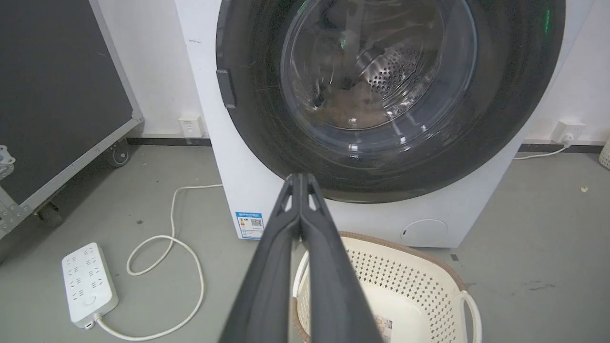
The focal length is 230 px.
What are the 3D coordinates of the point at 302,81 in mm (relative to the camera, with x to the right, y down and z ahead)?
(-2, -154, 419)

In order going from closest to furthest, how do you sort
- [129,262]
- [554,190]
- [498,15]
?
[498,15] < [129,262] < [554,190]

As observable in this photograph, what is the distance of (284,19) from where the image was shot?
0.34m

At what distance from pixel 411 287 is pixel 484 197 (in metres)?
0.26

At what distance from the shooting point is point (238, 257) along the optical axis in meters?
0.65

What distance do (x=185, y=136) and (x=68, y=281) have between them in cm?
71.0

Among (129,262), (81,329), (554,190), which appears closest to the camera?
(81,329)

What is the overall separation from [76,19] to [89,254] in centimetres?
77.5

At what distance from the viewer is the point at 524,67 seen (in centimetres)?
30.4

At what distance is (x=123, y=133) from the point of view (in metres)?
0.98

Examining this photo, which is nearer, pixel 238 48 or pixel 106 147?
pixel 238 48

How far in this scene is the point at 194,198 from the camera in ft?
2.80

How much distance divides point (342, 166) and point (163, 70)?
92.4 centimetres

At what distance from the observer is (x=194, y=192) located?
0.88 metres

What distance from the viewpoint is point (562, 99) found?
0.88m

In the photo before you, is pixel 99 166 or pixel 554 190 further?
pixel 99 166

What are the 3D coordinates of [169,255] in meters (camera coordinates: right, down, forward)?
(-0.388, 0.256, 0.666)

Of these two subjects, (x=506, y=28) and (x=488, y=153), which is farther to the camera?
(x=488, y=153)

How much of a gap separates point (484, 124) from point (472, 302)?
0.29 meters

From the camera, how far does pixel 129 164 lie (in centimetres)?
105.5

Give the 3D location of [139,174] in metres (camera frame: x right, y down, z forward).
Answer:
(-0.710, 0.032, 0.992)

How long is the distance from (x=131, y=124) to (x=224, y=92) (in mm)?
926

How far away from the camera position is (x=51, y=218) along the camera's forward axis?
732 mm
